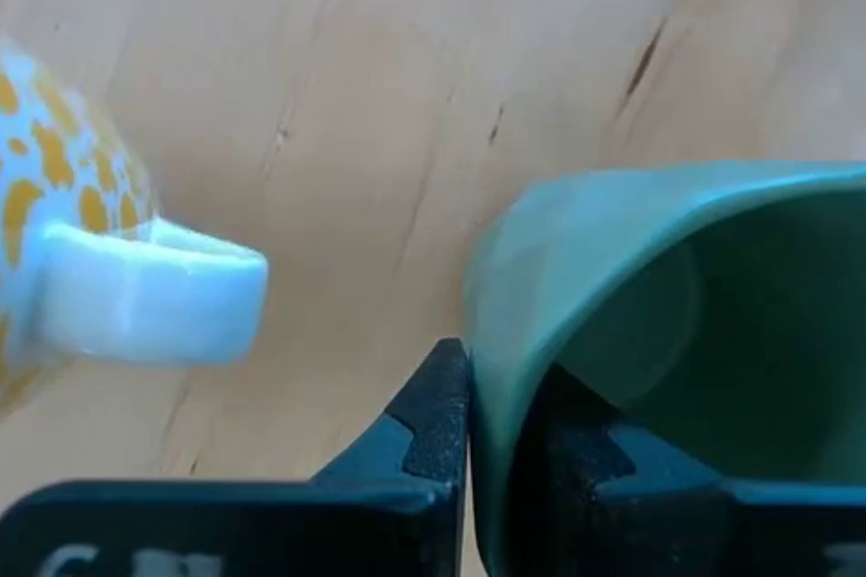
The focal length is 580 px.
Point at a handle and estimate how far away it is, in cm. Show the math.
Position in the image: (151, 301)
Endpoints: (43, 281), (263, 301)
Span in the image = √((263 − 43)² + (301 − 281)²) = 221 px
Physical span ≈ 3.3 cm
Depth = focal length × physical span / span in the image = 580 × 3.3 / 221 = 8.7 cm
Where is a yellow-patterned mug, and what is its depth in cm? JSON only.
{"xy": [22, 265], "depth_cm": 7.4}
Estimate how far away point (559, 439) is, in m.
0.068
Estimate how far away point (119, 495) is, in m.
0.035
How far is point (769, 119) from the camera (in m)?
0.190
